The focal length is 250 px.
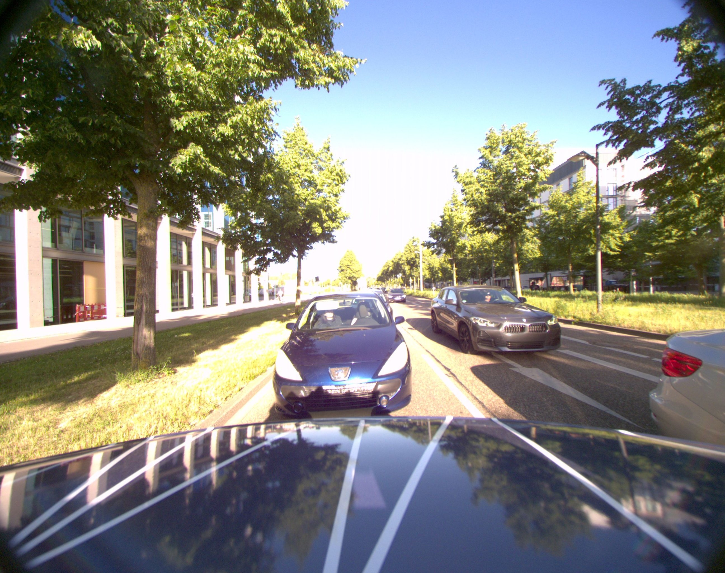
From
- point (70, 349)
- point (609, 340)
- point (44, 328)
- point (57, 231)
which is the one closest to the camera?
point (609, 340)

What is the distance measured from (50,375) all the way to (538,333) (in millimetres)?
9891

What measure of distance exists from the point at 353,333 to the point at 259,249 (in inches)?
458

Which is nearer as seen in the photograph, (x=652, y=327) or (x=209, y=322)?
(x=652, y=327)

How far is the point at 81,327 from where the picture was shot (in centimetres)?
1183

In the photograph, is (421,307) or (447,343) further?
(421,307)

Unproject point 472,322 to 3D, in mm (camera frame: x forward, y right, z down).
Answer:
(5377, 2295, 699)

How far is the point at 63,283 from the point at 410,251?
130ft

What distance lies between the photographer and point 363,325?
4700 millimetres

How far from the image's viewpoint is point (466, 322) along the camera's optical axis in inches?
220

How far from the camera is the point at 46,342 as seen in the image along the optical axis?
869cm

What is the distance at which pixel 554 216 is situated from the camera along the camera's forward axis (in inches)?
984

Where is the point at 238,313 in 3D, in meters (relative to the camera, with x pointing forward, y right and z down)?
(18.66, -9.21, 1.80)

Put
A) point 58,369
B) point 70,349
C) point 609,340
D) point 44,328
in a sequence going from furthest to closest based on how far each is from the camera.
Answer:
point 44,328 → point 70,349 → point 609,340 → point 58,369

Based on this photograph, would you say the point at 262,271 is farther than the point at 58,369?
Yes

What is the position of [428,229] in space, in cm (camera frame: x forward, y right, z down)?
(2425, 615, -565)

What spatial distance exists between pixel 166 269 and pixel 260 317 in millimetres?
9544

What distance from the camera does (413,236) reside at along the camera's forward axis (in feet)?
146

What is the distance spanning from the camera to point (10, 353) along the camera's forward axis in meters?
7.29

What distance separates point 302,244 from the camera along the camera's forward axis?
551 inches

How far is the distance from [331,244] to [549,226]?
23.1m

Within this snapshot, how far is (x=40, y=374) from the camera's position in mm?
5357

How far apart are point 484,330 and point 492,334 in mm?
239
